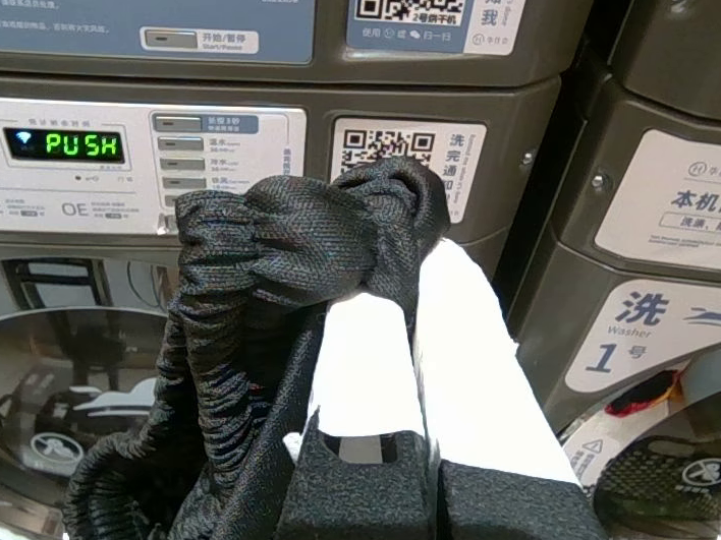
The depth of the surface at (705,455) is 725mm.
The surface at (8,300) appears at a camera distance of 524mm.
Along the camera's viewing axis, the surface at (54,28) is 357mm out.
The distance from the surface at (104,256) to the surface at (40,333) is 137mm.
